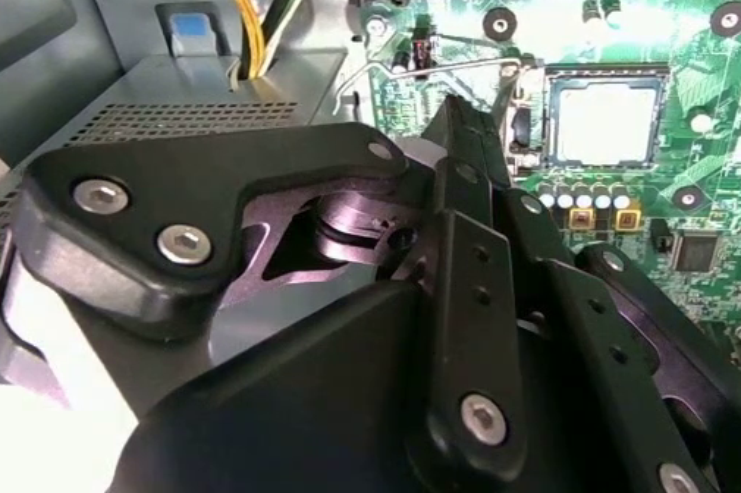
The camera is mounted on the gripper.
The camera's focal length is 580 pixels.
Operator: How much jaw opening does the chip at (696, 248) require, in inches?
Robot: roughly 0.6 inches
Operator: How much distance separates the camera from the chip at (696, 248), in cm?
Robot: Looks like 24.6 centimeters.
